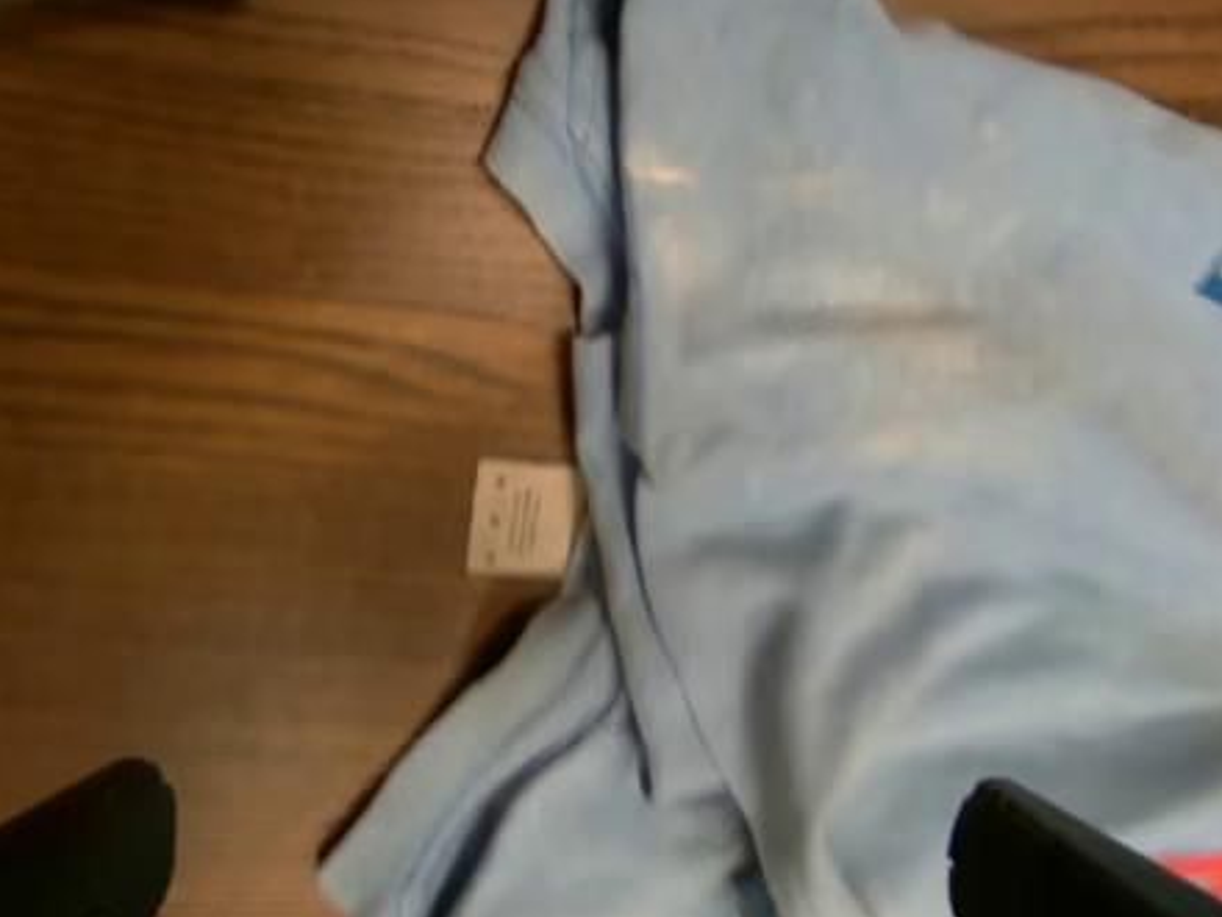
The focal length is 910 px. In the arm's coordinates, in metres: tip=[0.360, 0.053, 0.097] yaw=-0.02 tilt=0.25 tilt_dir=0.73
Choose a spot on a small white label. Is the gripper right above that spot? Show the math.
Small white label: pixel (517, 518)
Spot straight below the gripper: (474, 507)
Offset right in the picture ≈ 0.010 m
Offset up in the picture ≈ -0.004 m
Picture right, in the arm's axes = (cos(yaw), sin(yaw)) = (cos(-0.02), sin(-0.02)) = (1.000, -0.020)
Picture up, in the arm's axes = (-sin(yaw), cos(yaw)) = (0.020, 1.000)
Move = offset right × picture right + offset up × picture up = 0.010 × (1.000, -0.020) + (-0.004) × (0.020, 1.000) = (0.010, -0.004) m
Goal = tip + move = (0.360, 0.053) + (0.010, -0.004) = (0.370, 0.049) m
Distance to move = √(0.010² + (-0.004)²) = 0.011 m
Lined up (within 0.02 m)? 0.011 < 0.02, so yes
